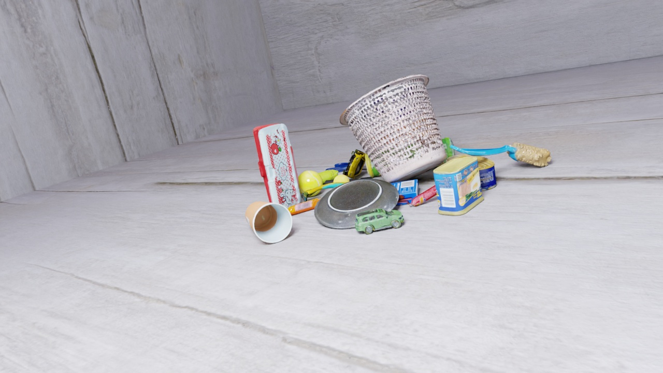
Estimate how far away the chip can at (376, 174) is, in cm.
121.0
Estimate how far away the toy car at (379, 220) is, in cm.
87.4
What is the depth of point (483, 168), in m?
0.996
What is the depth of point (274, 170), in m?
1.043
